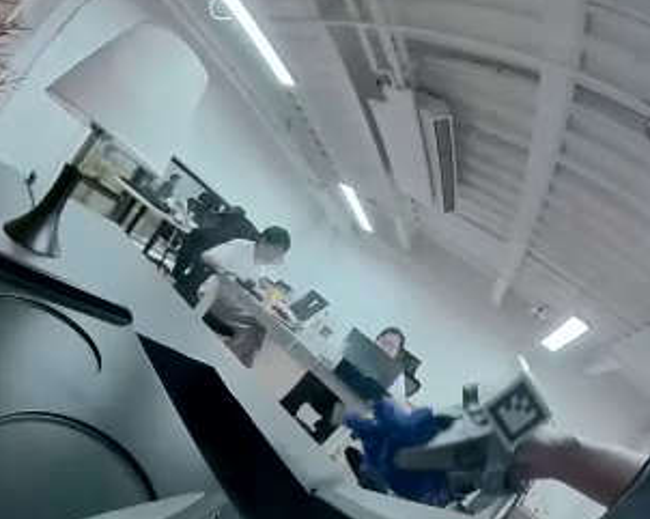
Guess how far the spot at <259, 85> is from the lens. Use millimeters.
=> 3362
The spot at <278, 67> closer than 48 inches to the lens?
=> No.
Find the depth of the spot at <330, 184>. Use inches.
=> 188.0
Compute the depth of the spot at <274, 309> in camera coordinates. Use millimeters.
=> 1769
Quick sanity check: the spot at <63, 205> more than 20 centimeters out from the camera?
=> Yes.
